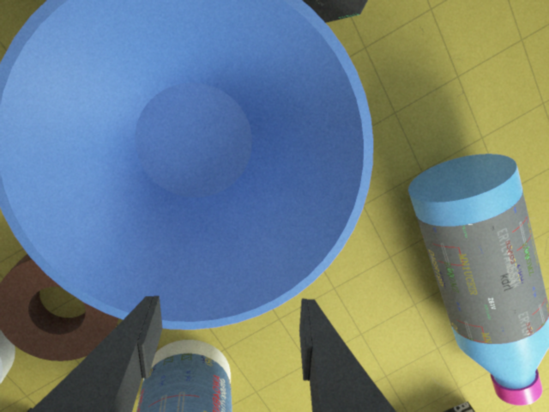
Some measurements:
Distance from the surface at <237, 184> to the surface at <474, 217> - 0.132 m
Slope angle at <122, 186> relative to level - 47 degrees
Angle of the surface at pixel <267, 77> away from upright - 42 degrees
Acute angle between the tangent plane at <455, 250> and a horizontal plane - 46 degrees
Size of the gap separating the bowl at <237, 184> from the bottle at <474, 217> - 0.046 m
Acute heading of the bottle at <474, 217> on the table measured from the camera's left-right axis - 68 degrees
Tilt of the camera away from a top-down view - 20 degrees
